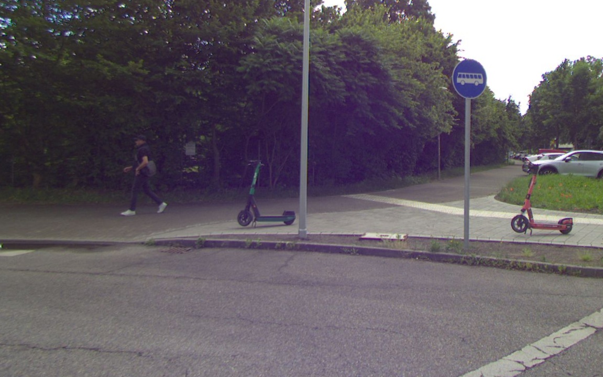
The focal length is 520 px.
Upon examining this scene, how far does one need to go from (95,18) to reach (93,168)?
14.5ft

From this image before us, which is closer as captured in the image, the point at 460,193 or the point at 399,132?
the point at 460,193

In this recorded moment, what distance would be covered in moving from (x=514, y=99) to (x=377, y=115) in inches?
1919

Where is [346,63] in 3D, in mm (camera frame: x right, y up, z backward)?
(1375, 3646, -15448)

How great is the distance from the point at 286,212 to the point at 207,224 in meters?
1.61

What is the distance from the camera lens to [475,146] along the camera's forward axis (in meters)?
42.3

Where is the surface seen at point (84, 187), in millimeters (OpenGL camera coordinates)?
(-6467, 61, -16478)

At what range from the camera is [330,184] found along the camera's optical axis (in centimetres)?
1707

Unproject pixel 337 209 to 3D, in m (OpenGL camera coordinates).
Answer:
(0.87, -0.48, -12.49)

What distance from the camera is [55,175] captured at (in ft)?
53.8

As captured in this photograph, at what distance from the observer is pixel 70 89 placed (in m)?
15.7

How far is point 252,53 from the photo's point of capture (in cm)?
1353

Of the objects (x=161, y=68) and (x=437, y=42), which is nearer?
(x=161, y=68)

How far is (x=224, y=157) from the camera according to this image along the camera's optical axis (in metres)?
19.5

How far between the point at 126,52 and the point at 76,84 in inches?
66.1

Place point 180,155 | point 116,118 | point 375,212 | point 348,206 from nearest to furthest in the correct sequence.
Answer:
1. point 375,212
2. point 348,206
3. point 116,118
4. point 180,155

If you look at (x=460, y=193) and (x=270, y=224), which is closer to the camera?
(x=270, y=224)

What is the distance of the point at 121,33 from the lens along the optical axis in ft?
54.8

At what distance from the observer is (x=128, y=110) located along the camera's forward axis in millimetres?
15099

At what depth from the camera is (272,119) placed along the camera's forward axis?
53.6ft

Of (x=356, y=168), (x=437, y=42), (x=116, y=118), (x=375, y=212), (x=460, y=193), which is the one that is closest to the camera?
(x=375, y=212)

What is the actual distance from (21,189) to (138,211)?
4924 mm

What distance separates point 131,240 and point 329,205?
520 cm
